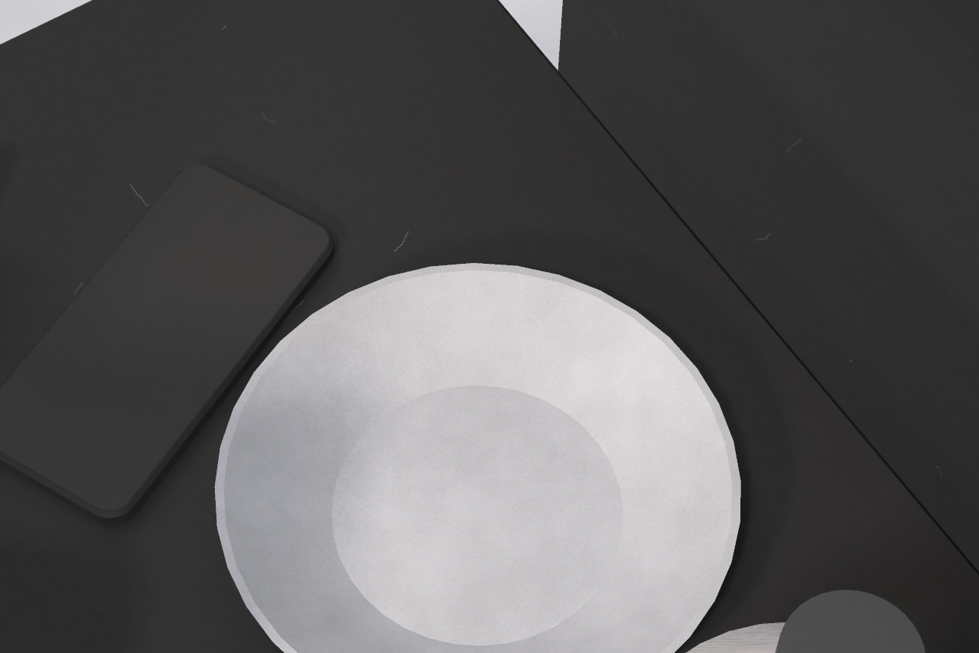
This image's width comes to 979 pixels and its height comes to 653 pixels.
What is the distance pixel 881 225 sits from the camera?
1037 mm

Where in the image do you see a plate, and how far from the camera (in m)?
[477,473], 0.872 m

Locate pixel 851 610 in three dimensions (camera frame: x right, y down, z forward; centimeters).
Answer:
(7.4, 5.8, 50.9)

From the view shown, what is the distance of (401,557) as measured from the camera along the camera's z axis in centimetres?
85.4

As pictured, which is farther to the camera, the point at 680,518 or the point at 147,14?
the point at 147,14

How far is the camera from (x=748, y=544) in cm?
86.4

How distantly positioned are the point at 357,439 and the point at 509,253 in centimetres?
9.7

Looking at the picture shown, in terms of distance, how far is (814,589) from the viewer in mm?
855

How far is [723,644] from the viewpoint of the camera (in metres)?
0.574

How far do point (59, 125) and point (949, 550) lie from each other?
0.367 meters

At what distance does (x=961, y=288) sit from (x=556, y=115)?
0.596 feet

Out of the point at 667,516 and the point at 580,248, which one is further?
the point at 580,248

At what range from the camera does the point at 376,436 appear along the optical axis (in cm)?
87.9

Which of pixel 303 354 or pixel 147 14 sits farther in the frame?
pixel 147 14

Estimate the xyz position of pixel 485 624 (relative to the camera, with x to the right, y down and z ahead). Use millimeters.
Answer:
(-1, 100, 842)

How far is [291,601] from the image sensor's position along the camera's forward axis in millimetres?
831

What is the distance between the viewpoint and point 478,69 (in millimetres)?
968
